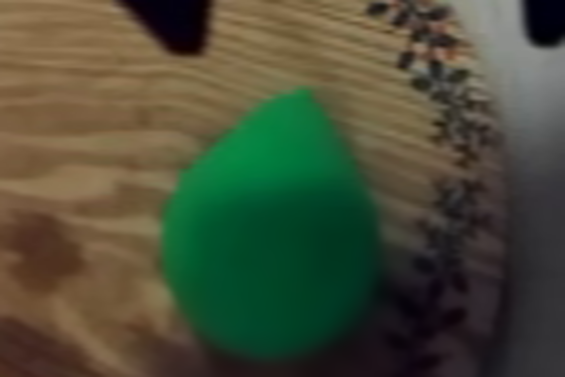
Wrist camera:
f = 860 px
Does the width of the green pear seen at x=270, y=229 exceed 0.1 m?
no

